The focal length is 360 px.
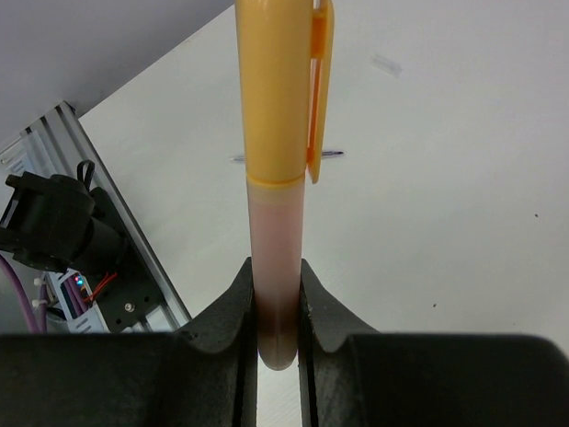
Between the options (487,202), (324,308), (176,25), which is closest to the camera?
(324,308)

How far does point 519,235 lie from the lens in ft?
1.151

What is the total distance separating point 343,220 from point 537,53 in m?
0.308

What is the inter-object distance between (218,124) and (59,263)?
0.261 metres

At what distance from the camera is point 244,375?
0.069m

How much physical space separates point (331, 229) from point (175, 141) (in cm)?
25.9

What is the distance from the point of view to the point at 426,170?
1.310ft

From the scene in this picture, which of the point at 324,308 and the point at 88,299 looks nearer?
the point at 324,308

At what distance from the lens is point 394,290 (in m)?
0.358

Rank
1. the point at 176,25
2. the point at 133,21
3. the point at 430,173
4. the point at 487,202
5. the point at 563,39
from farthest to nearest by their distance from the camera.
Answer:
1. the point at 176,25
2. the point at 133,21
3. the point at 563,39
4. the point at 430,173
5. the point at 487,202

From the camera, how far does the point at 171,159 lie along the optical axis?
49.1cm

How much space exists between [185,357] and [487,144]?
1.427ft

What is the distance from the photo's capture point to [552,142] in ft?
1.245

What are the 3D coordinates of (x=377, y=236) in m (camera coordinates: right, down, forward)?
(0.099, 0.024, 0.383)

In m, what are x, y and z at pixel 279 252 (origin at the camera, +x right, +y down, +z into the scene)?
(-0.001, 0.010, 0.095)

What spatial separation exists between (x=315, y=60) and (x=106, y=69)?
650 mm

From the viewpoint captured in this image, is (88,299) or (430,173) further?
(88,299)

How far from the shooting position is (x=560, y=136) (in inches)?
14.96

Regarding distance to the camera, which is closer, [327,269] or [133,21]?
[327,269]

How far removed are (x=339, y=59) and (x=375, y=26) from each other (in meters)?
0.073

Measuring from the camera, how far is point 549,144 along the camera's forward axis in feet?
1.243

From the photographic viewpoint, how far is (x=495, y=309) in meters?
0.330

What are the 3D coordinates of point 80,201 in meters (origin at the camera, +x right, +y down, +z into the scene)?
(-0.201, -0.011, 0.350)
